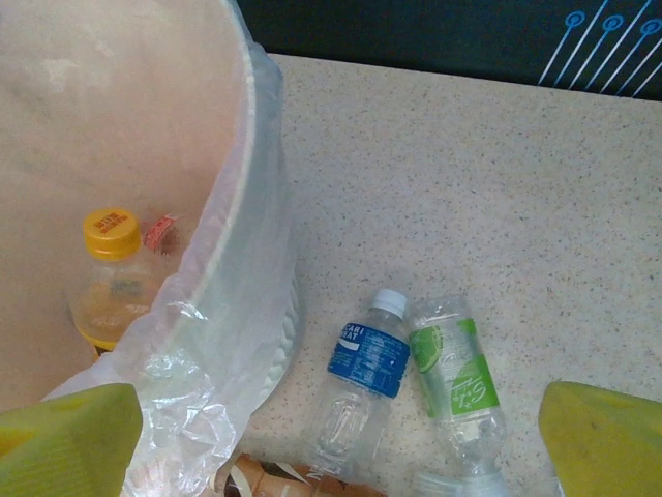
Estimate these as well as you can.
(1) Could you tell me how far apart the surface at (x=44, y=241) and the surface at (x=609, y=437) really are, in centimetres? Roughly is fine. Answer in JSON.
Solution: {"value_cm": 36}
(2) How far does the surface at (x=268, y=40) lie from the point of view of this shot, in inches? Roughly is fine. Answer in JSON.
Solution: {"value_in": 21}
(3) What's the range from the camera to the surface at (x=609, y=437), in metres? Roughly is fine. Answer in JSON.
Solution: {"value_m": 0.07}
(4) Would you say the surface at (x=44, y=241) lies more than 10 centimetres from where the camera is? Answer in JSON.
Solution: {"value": true}
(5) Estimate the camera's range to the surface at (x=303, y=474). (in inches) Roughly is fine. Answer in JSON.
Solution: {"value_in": 13}
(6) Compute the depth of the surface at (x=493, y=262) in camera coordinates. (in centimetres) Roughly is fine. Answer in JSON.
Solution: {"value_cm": 42}
